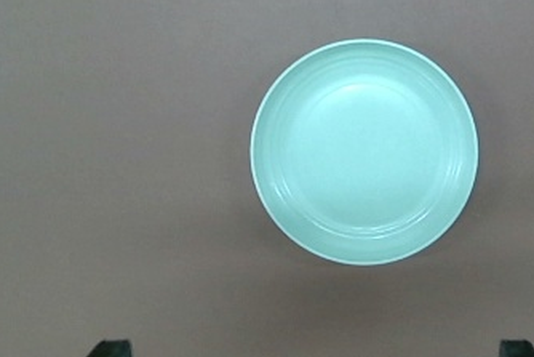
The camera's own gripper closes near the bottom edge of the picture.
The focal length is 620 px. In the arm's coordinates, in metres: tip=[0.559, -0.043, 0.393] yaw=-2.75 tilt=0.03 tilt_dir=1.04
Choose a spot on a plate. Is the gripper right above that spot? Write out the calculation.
Plate: pixel (363, 152)
Spot straight below the gripper: (357, 140)
Gap right in the image ≈ 0.005 m
Gap up in the image ≈ -0.011 m
Image right, in the arm's axes = (cos(yaw), sin(yaw)) = (cos(-2.75), sin(-2.75)) = (-0.924, -0.382)
Image up, in the arm's axes = (-sin(yaw), cos(yaw)) = (0.382, -0.924)
Move = gap right · image right + gap up · image up = 0.005 · (-0.924, -0.382) + (-0.011) · (0.382, -0.924) = (-0.009, 0.008) m
New position = tip + move = (0.559, -0.043) + (-0.009, 0.008) = (0.550, -0.035) m
Length of the move = √((-0.009)² + 0.008²) = 0.012 m
Lined up (within 0.02 m)? 0.012 < 0.02, so yes
